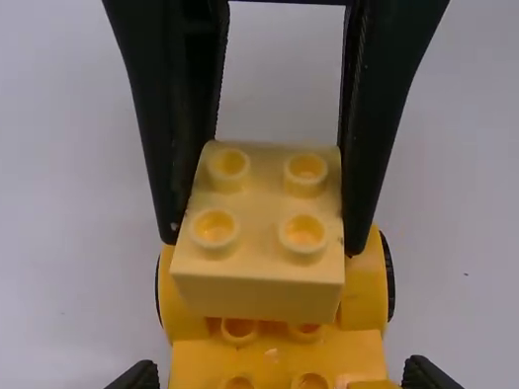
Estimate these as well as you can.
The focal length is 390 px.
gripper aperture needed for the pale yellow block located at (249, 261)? 3.1 cm
